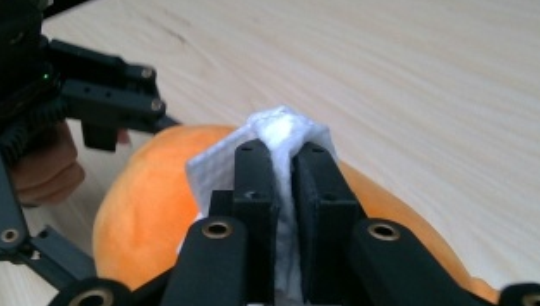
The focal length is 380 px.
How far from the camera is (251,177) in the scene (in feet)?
0.26

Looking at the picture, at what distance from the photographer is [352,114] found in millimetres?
307

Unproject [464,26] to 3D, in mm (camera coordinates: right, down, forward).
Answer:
(191, -124, 378)

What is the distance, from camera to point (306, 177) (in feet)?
0.28

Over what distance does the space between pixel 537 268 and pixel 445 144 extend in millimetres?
95

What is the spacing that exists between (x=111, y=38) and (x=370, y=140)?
32.0 centimetres

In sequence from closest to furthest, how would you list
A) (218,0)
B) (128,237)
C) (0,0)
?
(128,237)
(0,0)
(218,0)

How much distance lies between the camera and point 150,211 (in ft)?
0.34

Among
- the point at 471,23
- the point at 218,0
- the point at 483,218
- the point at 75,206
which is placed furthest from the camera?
the point at 218,0

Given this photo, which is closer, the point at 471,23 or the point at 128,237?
the point at 128,237

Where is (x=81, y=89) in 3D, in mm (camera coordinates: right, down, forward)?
(-89, -30, 171)

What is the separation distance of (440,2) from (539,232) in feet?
0.92

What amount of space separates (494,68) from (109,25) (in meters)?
0.41

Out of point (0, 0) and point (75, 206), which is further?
point (75, 206)

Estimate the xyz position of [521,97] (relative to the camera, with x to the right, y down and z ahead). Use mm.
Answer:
(196, -43, 305)

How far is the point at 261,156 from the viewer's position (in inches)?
3.52

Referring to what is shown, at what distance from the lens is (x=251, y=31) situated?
0.41 metres

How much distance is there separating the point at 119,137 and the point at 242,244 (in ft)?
0.51

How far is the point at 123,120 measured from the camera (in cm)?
17.7

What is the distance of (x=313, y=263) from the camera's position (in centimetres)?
7.7

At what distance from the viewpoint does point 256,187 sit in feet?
0.25

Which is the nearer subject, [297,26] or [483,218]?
[483,218]

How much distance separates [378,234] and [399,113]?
25.2 centimetres
